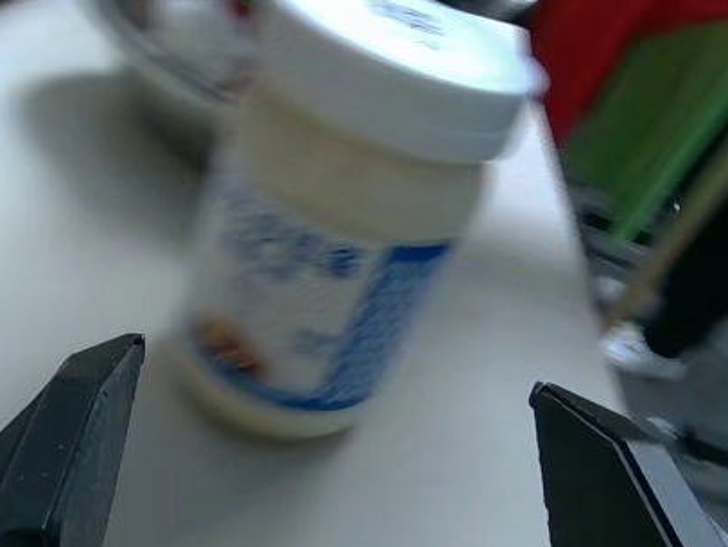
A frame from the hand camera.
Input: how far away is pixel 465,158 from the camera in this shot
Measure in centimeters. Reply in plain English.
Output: From the viewpoint of this photo, pixel 465,158 is 17 centimeters away.
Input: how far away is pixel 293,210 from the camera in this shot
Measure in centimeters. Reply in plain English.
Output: From the viewpoint of this photo, pixel 293,210 is 17 centimeters away.
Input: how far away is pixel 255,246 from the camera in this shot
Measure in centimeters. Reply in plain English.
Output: From the viewpoint of this photo, pixel 255,246 is 18 centimeters away.
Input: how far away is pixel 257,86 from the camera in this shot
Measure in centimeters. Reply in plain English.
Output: From the viewpoint of this photo, pixel 257,86 is 17 centimeters away.
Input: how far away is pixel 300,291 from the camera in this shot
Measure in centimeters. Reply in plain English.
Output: From the viewpoint of this photo, pixel 300,291 is 18 centimeters away.
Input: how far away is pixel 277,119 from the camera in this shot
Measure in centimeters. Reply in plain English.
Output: From the viewpoint of this photo, pixel 277,119 is 17 centimeters away.
